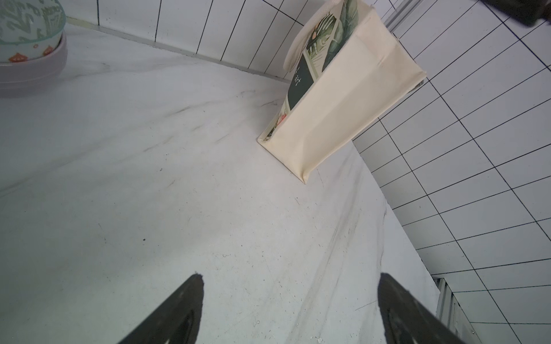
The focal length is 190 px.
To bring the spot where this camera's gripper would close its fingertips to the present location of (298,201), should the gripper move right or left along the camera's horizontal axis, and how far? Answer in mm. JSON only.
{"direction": "right", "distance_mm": 26}

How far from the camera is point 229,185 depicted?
0.302 meters

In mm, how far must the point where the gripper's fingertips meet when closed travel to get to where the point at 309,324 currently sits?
239

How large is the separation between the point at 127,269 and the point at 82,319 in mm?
40

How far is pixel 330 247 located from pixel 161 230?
0.928 ft

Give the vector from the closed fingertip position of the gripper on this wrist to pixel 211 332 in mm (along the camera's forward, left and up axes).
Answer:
(111, 79, -109)

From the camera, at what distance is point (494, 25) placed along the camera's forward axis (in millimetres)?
468

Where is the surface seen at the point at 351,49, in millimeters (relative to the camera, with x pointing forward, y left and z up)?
(272, -93, 162)

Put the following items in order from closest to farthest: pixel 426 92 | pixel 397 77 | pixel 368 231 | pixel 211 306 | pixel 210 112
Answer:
pixel 211 306
pixel 397 77
pixel 210 112
pixel 368 231
pixel 426 92

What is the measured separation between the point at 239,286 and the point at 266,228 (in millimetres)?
86

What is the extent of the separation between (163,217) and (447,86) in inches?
28.67

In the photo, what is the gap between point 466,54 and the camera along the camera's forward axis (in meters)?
0.509

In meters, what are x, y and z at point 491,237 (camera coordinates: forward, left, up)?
(0.511, -0.547, -0.160)

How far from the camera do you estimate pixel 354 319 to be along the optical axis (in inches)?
12.93

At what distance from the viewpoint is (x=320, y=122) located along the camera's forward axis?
13.68 inches

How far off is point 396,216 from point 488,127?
0.331 meters

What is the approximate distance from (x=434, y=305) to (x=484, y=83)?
1.814 feet

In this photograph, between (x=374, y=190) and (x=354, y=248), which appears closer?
(x=354, y=248)

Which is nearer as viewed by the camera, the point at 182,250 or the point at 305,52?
the point at 182,250

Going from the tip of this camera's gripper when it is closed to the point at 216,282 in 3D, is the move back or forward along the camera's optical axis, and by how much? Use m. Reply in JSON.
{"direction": "forward", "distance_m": 0.135}

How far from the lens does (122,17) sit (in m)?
0.317

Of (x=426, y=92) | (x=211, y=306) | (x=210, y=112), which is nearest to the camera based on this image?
(x=211, y=306)

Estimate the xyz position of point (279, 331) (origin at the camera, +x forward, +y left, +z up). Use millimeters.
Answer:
(247, 8, -191)

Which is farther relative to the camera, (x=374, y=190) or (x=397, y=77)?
(x=374, y=190)

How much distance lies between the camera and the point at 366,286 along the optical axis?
0.383 metres

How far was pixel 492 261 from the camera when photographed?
1.691 feet

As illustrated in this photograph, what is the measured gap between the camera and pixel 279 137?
0.369 meters
